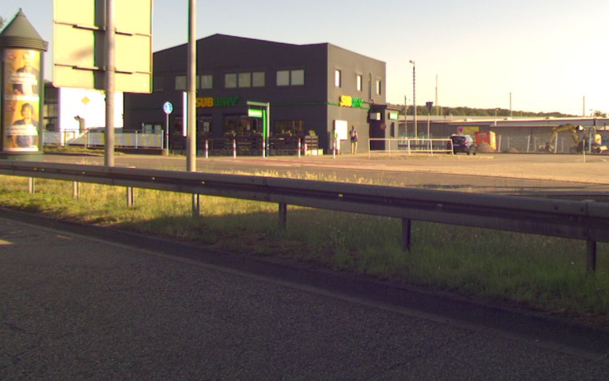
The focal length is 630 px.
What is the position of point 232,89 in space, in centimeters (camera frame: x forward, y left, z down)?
(4572, 511, -710)

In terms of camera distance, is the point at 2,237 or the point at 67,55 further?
the point at 67,55

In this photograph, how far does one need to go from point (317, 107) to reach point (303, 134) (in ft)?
15.9

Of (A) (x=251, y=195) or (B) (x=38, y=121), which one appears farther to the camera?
(B) (x=38, y=121)

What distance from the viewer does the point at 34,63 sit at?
2294cm

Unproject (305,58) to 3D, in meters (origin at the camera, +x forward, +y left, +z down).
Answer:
(42.45, -0.08, -8.73)

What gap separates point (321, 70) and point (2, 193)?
2990cm

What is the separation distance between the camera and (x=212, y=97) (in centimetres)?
4670

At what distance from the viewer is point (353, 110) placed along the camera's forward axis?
1795 inches

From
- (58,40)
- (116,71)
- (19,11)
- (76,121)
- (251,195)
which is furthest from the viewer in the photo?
(76,121)

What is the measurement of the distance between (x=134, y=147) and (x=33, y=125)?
1505 cm

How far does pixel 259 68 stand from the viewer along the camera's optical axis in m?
44.3

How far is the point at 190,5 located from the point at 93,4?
3.65 m

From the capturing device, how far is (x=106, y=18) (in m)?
15.9

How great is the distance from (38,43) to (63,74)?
27.5ft

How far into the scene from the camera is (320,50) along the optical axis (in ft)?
137

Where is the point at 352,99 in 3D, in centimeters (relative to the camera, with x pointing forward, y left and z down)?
(4527, -353, -643)

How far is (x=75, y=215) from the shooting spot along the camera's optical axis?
33.7 ft

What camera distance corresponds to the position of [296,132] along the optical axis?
48.2m

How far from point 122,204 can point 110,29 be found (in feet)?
23.1

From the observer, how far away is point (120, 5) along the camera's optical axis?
645 inches

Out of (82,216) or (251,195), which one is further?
(82,216)

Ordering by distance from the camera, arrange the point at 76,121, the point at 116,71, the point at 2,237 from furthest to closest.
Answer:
the point at 76,121 → the point at 116,71 → the point at 2,237
